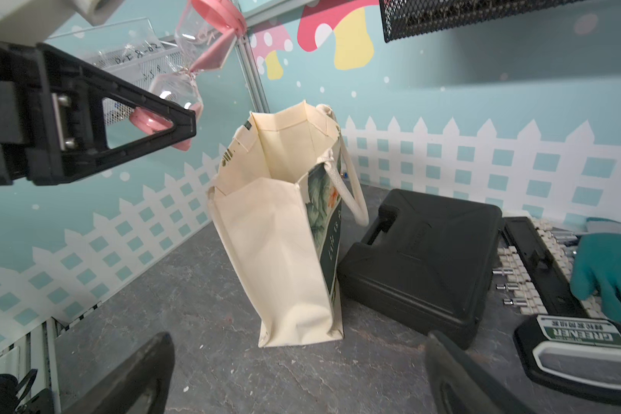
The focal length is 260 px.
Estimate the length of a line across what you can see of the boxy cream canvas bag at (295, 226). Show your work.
True span ≈ 38.5 cm
Opposite edges: (253, 112), (337, 340)
Apparent span = √((337 − 253)² + (340 − 112)²) = 243 px
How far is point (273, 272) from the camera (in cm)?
33.8
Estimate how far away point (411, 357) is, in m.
0.34
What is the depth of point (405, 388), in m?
0.32
